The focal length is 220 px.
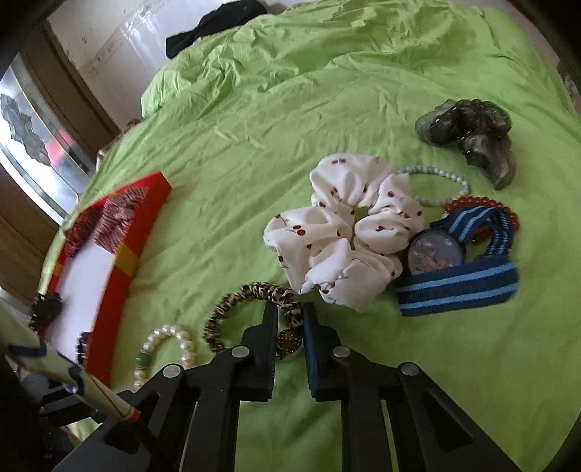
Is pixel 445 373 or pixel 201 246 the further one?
pixel 201 246

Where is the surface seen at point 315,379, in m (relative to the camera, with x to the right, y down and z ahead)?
(0.010, 0.045, 0.069)

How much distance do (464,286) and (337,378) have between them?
0.205ft

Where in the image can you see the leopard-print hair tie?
[251,294]

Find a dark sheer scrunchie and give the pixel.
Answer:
[468, 134]

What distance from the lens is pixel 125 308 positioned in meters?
0.173

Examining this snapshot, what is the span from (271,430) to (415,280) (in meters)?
0.108

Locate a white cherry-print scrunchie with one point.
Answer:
(345, 232)

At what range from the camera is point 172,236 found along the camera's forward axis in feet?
0.660

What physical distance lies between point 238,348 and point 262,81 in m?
0.460

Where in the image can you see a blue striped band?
(458,269)

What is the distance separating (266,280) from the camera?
0.465 ft

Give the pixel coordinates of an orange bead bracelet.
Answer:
(476,200)

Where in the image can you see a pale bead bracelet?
(439, 178)

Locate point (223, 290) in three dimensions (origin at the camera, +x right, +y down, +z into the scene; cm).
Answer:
(-4.4, 2.7, 15.0)

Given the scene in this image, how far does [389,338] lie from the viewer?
103mm

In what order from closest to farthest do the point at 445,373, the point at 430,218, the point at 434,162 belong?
the point at 445,373 < the point at 430,218 < the point at 434,162

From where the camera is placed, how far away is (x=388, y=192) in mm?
108

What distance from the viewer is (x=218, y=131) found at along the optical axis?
0.999 ft

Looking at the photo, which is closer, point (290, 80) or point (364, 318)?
point (364, 318)

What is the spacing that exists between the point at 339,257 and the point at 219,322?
90 mm

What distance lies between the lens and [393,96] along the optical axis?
0.222m

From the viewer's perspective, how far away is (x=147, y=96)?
460 mm
